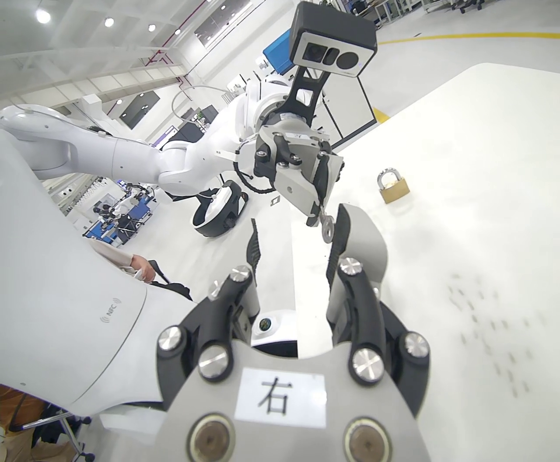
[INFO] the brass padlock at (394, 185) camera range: 355 millimeters
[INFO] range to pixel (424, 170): 371 millimeters
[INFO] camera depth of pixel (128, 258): 1297 millimeters
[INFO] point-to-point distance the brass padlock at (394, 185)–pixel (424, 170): 72 millimeters
